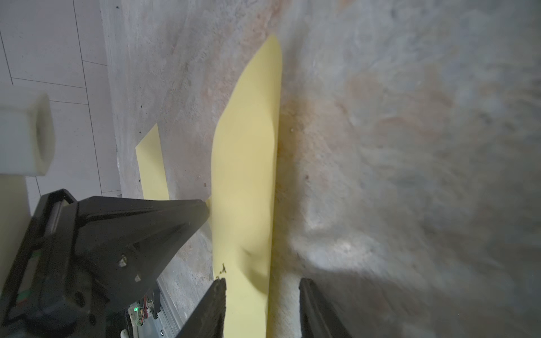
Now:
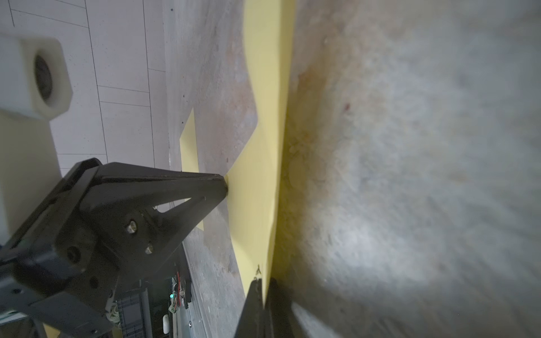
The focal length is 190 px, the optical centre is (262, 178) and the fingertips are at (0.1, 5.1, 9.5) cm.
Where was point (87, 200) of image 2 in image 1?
[80, 243]
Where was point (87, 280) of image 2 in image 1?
[87, 318]
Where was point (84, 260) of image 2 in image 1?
[87, 302]
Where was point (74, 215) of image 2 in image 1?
[72, 261]
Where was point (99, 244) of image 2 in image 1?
[93, 282]
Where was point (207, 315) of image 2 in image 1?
[183, 320]
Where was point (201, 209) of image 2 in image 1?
[185, 232]
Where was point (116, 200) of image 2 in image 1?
[112, 237]
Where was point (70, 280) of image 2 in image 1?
[75, 322]
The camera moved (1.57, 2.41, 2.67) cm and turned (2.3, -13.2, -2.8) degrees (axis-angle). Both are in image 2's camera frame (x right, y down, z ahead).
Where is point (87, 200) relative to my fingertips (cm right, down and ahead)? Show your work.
Match in image 1: (80, 243)
Lens distortion: small
Corrected for the turn = (80, 243) rotated by (-2.3, 13.2, 2.8) degrees = (146, 233)
Parallax in x = 146 - 87 = 59 px
Pixels from centre = 146 - 262 = -116 px
Depth = (focal length × move right - pixels from centre × move ahead) / parallax = (190 × 1.57 - (-116) × 2.67) / 59 = (298.3 - (-309.72)) / 59 = 608.02 / 59 = 10.3 cm
Right of the camera = (x - centre x) × depth / focal length = (87 - 262) × 10.3 / 190 = -9.5 cm
Down from the camera = (y - centre y) × depth / focal length = (200 - 178) × 10.3 / 190 = 1.2 cm
From the fingertips = (right, down, depth) - fingertips = (-9.5, 1.2, 10.3) - (0.1, 5.1, 9.5) = (-9.6, -3.9, 0.8) cm
Between the fingers? no
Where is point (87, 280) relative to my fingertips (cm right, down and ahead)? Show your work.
Match in image 1: (87, 318)
Lens distortion: small
Corrected for the turn = (87, 318) rotated by (-2.3, 13.2, 2.8) degrees = (146, 299)
Parallax in x = 146 - 87 = 59 px
Pixels from centre = 146 - 262 = -116 px
Depth = (focal length × move right - pixels from centre × move ahead) / parallax = (190 × 1.57 - (-116) × 2.67) / 59 = (298.3 - (-309.72)) / 59 = 608.02 / 59 = 10.3 cm
Right of the camera ≈ -9.5 cm
Down from the camera ≈ 5.1 cm
From the fingertips = (right, down, depth) - fingertips = (-9.5, 5.1, 10.3) - (0.1, 5.1, 9.5) = (-9.6, 0.0, 0.8) cm
Between the fingers? no
